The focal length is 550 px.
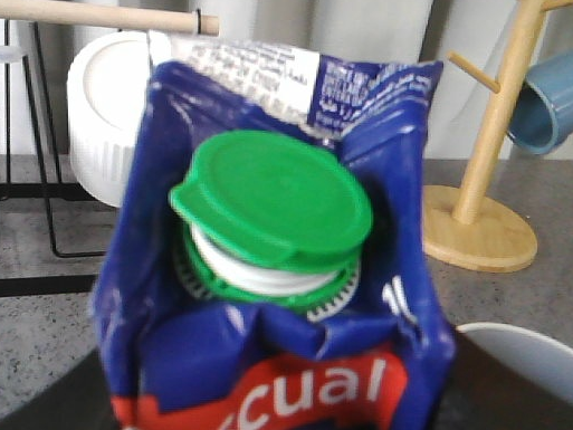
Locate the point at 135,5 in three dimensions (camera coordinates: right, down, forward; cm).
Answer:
(-13.5, -18.8, 48.1)

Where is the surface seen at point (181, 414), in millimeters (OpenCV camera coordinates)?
(-13, 26, 73)

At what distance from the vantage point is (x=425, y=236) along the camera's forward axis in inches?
18.85

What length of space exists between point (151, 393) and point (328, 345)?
0.023 m

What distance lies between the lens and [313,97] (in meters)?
0.097

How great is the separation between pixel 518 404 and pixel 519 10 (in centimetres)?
41.0

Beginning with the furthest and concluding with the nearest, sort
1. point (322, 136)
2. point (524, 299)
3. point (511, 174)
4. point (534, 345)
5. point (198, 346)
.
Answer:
point (511, 174), point (524, 299), point (534, 345), point (322, 136), point (198, 346)

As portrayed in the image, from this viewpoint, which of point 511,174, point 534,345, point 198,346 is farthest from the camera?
point 511,174

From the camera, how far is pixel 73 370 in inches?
3.19

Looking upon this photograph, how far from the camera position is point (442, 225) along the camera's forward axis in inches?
19.52

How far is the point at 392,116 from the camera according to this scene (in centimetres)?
8.8

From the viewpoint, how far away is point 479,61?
0.585 meters

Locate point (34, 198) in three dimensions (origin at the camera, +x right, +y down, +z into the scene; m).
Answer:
(-0.206, -0.014, 0.452)

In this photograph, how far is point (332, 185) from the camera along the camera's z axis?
84 mm

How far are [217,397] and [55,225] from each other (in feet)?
1.288

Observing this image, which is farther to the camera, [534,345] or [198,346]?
[534,345]

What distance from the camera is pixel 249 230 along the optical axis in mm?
74

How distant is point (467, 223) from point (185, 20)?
1.009 feet

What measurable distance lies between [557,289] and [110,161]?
36.1 centimetres

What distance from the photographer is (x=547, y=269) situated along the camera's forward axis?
0.475 meters

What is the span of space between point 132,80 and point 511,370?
269 millimetres

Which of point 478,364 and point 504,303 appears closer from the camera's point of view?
point 478,364

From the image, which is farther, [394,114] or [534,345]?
[534,345]
